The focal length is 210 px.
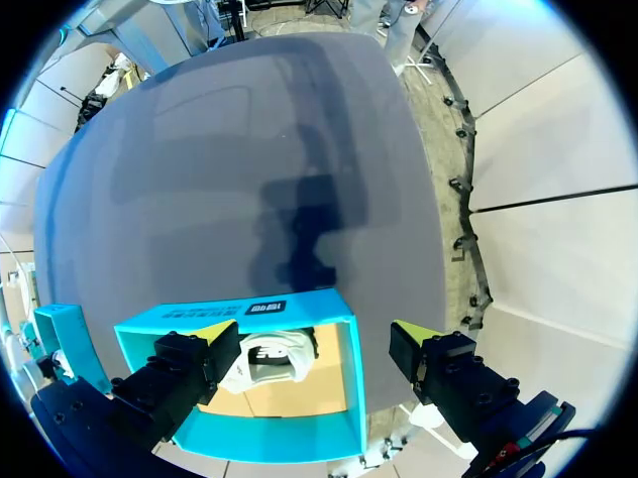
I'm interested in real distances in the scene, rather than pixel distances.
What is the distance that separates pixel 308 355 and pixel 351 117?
429 mm

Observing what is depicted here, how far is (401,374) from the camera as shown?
0.374 metres

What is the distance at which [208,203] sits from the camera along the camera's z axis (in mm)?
350

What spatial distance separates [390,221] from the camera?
376mm

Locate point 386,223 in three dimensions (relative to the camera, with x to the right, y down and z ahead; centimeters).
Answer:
(12.2, -2.9, 37.5)

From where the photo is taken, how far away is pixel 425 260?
1.249 ft

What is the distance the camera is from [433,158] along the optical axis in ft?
4.030

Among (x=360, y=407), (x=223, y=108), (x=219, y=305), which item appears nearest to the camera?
(x=360, y=407)

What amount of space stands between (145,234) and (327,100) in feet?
1.537

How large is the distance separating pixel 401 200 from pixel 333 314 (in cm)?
25.5

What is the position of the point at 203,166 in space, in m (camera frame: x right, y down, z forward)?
(-0.221, -0.140, 0.350)

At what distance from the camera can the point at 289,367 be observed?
287 mm

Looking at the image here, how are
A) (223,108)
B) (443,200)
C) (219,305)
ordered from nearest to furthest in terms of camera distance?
(219,305) < (223,108) < (443,200)

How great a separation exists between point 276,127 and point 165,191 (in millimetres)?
258

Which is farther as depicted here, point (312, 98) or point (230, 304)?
point (312, 98)

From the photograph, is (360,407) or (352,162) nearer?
(360,407)

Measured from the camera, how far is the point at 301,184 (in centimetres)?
36.4

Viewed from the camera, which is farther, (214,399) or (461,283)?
(461,283)

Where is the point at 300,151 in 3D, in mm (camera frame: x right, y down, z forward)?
(-34, -159, 365)

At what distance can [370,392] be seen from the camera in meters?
0.369

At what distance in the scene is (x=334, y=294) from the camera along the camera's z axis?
32.0 centimetres

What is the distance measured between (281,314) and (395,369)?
0.304 metres

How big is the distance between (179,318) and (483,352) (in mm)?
1653
